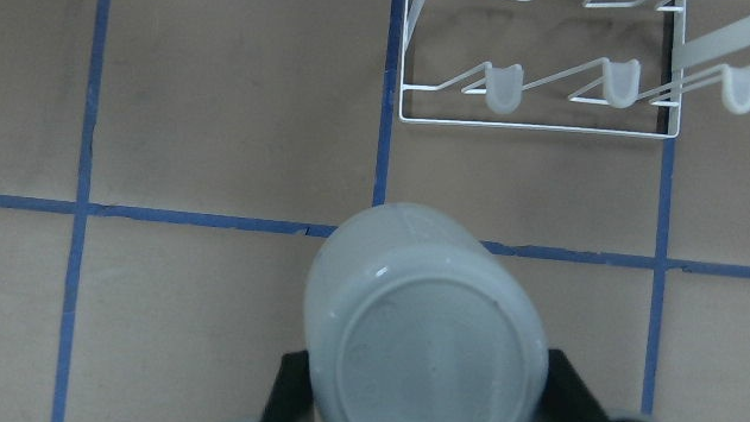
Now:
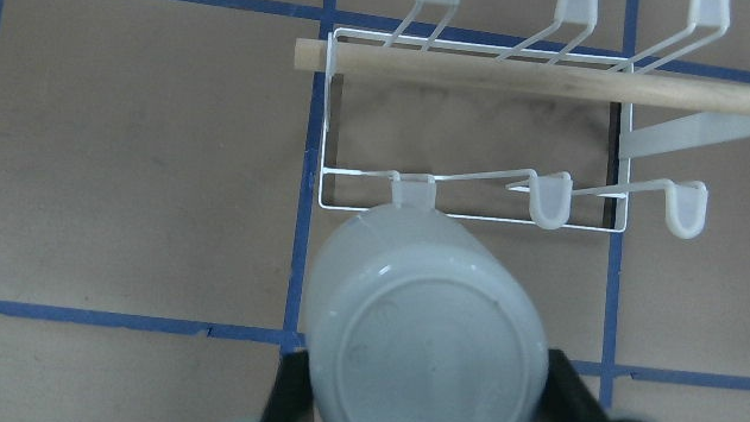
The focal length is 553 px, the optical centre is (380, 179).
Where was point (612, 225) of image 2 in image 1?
[665, 131]
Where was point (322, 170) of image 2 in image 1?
[402, 87]
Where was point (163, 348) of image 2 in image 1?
[268, 246]
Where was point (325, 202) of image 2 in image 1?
[404, 115]
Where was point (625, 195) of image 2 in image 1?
[678, 102]
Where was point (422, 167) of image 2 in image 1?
hidden
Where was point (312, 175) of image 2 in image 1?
[391, 92]
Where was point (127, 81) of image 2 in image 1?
[227, 12]
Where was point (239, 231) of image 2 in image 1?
[329, 143]
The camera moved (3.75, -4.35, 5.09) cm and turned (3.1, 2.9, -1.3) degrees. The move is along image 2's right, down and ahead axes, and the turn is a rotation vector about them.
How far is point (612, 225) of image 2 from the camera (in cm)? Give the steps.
In image 1: (665, 131)
Lens distortion: small
With the camera's turn undone = (665, 131) rotated by (-3.1, -2.9, 1.3) degrees = (630, 168)
Disparity in y = 168 - 225 = -57 px
Pixels from centre = 168 - 179 = -11 px
Depth = (focal length × move down - pixels from centre × move ahead) / disparity = (553 × (-4.35) - (-11) × 5.09) / (-57) = (-2405.55 - (-55.99)) / (-57) = -2349.56 / (-57) = 41.2 cm
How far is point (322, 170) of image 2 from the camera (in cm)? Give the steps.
In image 1: (402, 87)
Lens distortion: small
With the camera's turn undone = (402, 87) rotated by (-3.1, -2.9, 1.3) degrees = (376, 118)
Disparity in x = 376 - 322 = 54 px
Pixels from centre = 376 - 380 = -4 px
Depth = (focal length × move right - pixels from centre × move ahead) / disparity = (553 × 3.75 - (-4) × 5.09) / 54 = (2073.75 - (-20.36)) / 54 = 2094.11 / 54 = 38.8 cm
